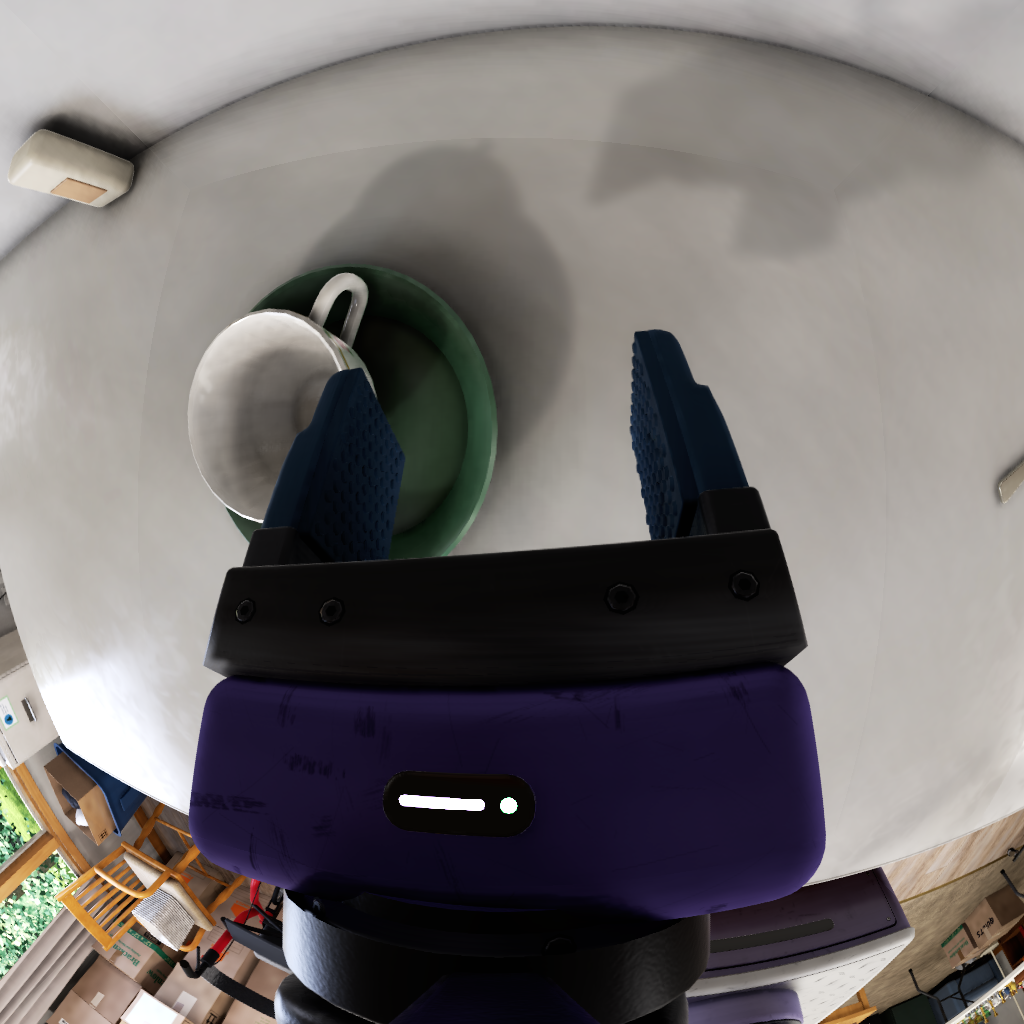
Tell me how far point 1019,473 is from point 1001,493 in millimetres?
23

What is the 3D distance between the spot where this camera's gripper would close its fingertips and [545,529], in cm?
10.9

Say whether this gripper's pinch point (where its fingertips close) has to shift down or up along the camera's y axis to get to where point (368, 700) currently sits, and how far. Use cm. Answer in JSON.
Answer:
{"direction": "down", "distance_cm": 5.7}

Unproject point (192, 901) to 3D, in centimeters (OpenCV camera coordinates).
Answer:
(-147.4, 179.7, 131.1)

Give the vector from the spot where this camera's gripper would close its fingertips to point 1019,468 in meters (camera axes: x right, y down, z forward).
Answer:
(0.318, 0.004, 0.047)

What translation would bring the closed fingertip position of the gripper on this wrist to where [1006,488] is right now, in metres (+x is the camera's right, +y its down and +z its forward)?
(0.306, 0.016, 0.051)

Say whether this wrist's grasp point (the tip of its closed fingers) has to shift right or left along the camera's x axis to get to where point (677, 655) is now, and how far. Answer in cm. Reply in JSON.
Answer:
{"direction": "right", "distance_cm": 2.3}

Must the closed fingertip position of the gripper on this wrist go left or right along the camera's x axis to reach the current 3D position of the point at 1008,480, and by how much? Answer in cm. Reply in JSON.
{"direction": "right", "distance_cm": 30.7}

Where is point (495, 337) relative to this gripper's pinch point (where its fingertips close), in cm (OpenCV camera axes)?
(-0.6, -5.0, 8.4)

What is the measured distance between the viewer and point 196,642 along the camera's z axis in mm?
280

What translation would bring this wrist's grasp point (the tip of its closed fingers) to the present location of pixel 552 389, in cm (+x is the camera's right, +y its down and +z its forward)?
(2.0, -2.5, 8.6)

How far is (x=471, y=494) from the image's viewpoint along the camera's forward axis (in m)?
0.198

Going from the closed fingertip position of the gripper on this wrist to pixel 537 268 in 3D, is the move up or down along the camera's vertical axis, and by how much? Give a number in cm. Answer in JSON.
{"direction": "up", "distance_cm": 8.2}

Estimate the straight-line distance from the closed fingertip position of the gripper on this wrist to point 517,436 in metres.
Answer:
0.093

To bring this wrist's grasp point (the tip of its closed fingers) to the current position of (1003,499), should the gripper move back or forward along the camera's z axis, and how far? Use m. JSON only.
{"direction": "forward", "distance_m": 0.053}

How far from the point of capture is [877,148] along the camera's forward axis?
0.154 m

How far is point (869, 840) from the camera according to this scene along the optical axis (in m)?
0.248

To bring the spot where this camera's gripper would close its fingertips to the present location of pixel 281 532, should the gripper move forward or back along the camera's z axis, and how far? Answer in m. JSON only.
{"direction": "back", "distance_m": 0.041}
